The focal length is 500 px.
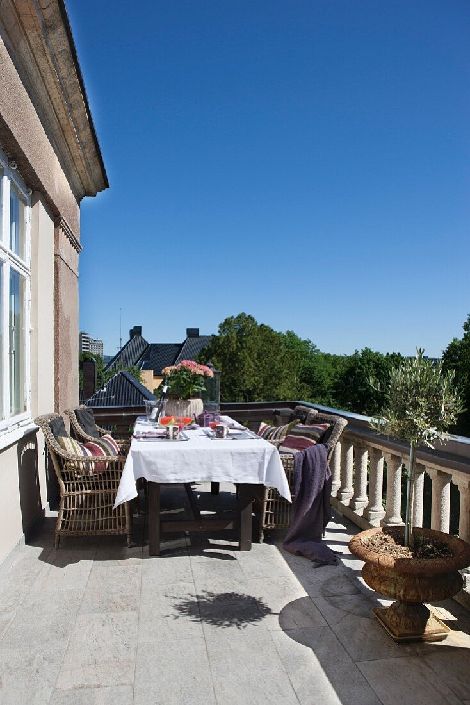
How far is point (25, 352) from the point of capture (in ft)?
12.1

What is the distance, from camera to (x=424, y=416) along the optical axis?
220cm

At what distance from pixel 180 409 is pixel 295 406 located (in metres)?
1.90

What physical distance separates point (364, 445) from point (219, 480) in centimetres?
127

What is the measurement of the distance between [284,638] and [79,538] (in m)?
1.88

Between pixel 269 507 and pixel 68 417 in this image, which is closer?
pixel 269 507

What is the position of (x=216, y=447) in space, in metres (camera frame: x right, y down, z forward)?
(-0.12, 0.62, 3.24)

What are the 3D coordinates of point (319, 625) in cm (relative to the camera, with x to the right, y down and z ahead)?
(40, 129, 235)

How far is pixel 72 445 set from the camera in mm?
3467

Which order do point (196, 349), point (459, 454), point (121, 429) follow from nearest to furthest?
point (459, 454)
point (121, 429)
point (196, 349)

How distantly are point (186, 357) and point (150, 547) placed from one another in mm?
43687

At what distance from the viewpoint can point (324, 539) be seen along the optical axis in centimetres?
352

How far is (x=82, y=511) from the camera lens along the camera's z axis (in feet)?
10.9

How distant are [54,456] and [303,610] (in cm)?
184

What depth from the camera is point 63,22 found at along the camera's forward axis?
3.18m

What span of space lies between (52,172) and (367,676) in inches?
159

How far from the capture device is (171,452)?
316 cm

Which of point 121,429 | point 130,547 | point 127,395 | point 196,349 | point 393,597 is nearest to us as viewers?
point 393,597

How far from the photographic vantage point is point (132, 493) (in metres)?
3.03

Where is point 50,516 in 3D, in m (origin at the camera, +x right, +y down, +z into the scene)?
(-1.50, 1.34, 4.04)

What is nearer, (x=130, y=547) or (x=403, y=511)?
(x=130, y=547)

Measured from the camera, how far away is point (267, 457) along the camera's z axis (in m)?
3.26

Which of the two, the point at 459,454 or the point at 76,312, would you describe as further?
the point at 76,312
